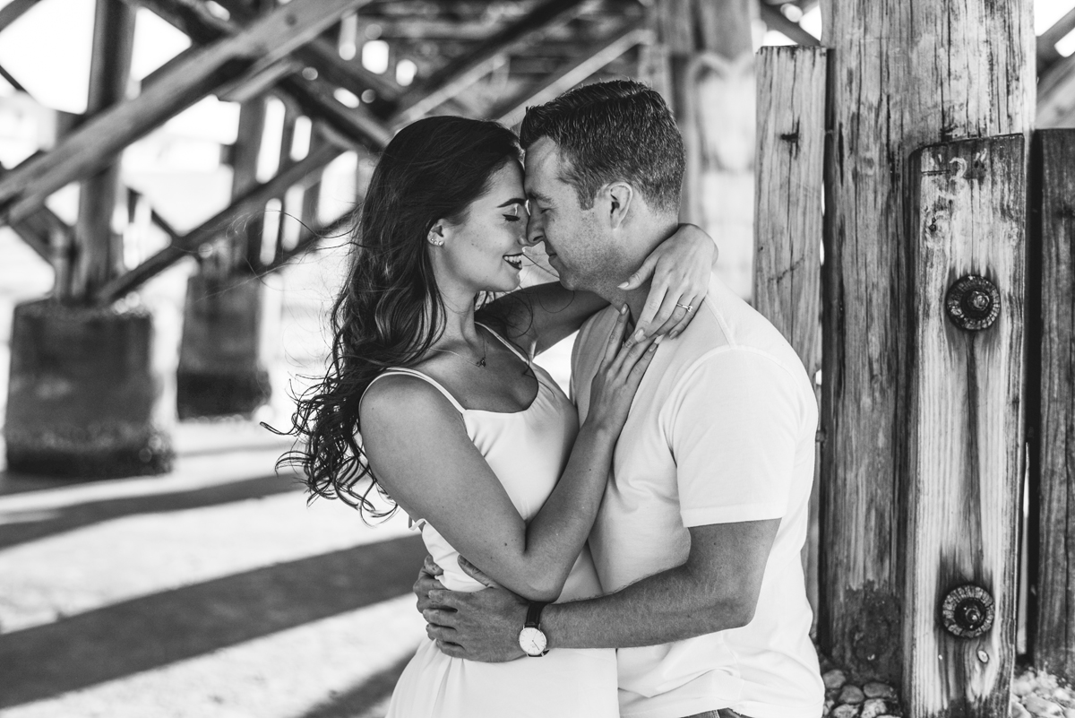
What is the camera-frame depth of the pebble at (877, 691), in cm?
220.9
